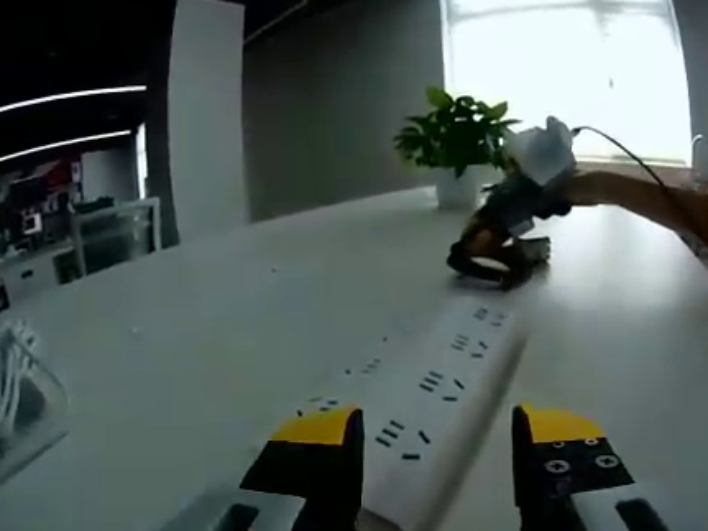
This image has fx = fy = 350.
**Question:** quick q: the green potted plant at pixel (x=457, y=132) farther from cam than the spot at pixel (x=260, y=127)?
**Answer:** No.

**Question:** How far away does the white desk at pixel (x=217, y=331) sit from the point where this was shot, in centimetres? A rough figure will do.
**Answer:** 35 centimetres.

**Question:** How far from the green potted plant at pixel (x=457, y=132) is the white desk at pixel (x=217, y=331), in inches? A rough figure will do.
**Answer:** 33 inches.

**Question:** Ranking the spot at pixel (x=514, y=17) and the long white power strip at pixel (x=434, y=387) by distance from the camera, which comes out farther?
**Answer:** The spot at pixel (x=514, y=17).

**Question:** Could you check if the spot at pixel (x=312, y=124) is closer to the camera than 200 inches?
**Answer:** Yes.

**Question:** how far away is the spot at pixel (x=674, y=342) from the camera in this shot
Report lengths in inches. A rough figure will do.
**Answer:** 7 inches.

